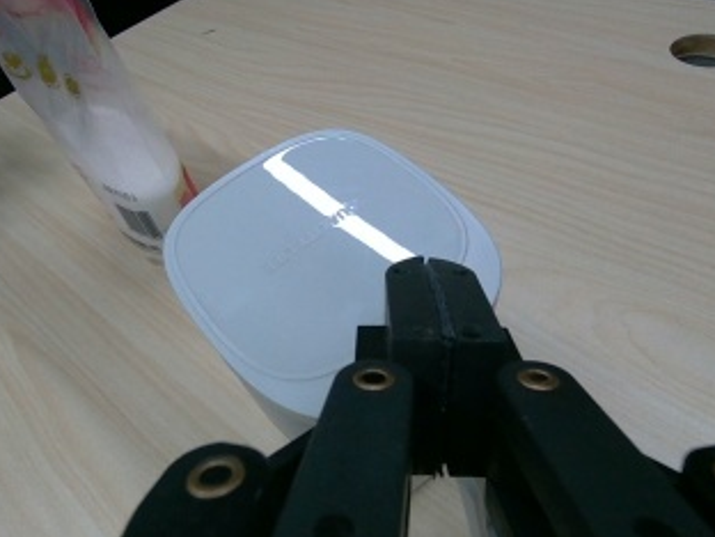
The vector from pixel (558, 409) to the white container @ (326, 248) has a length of 8.8 centimetres.
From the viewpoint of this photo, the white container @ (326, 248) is 14.0 centimetres away.
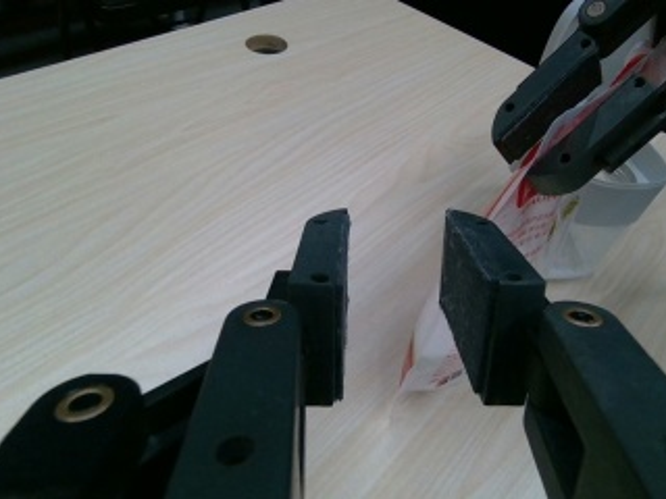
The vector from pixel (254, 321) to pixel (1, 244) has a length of 33.0 centimetres.
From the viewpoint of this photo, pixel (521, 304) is 7.7 centimetres away.
